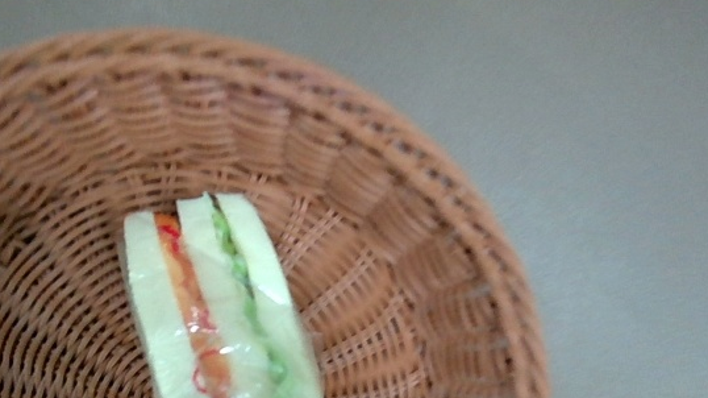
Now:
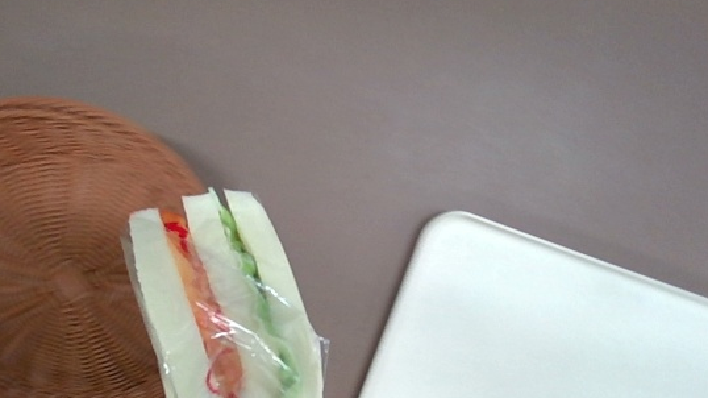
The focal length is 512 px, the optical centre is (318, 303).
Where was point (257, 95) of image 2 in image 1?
[635, 206]
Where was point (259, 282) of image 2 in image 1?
moved
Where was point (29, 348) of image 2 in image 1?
out of view
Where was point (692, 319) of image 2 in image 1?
out of view
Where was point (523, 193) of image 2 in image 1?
out of view
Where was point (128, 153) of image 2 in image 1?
[435, 237]
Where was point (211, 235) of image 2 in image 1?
moved
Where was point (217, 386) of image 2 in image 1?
moved
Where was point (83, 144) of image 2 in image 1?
[340, 183]
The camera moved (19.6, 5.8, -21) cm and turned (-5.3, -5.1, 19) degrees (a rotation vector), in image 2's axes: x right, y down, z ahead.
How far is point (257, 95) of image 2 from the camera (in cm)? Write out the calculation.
Same point in image 1: (635, 206)
Lens distortion: small
With the camera's turn undone = (635, 206) rotated by (5.3, 5.1, -19) degrees = (650, 33)
Parallax in x = 650 - 257 = 393 px
Pixels from centre = 650 - 318 = 332 px
Depth = (focal length × move right - pixels from centre × move ahead) / parallax = (512 × 19.6 - 332 × (-21)) / 393 = (10035.2 - (-6972)) / 393 = 17007.2 / 393 = 43.3 cm
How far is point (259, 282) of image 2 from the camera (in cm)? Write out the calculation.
Same point in image 1: it moved, so can't triangulate
Depth by eye ≈ 13.9 cm
